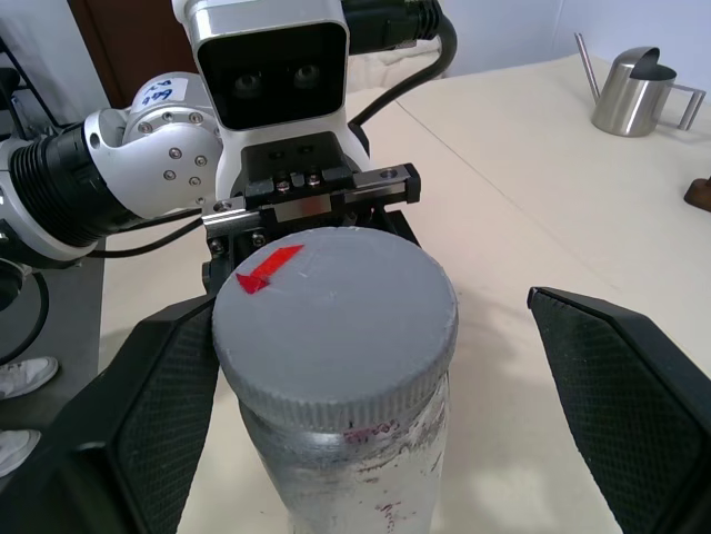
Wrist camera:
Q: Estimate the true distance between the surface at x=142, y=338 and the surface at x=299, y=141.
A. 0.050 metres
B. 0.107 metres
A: B.
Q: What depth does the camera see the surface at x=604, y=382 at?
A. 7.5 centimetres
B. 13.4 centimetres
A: A.
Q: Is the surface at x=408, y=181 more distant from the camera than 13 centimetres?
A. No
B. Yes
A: B.
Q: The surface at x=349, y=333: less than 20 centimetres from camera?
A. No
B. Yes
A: B.
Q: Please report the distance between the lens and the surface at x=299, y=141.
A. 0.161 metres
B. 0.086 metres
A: A.
